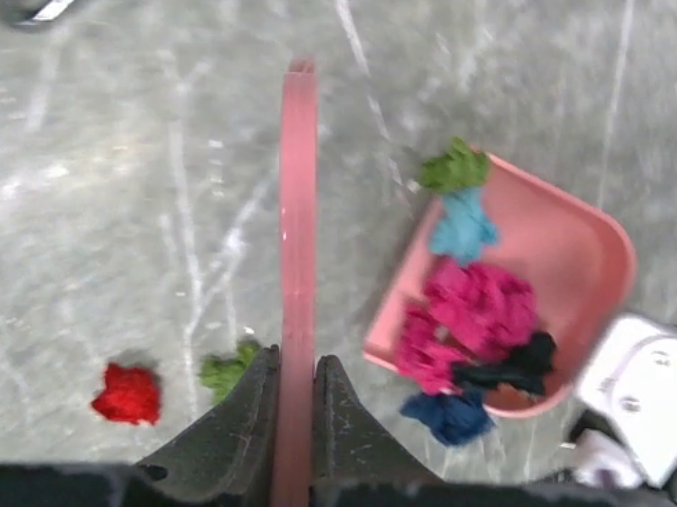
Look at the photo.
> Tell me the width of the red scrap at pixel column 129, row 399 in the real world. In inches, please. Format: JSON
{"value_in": 1.3}
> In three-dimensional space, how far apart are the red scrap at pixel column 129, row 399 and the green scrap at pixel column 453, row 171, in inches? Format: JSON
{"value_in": 9.4}
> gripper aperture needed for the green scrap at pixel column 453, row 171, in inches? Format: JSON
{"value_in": 1.4}
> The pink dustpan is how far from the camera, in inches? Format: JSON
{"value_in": 14.9}
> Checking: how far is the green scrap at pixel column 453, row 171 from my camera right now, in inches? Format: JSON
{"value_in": 14.3}
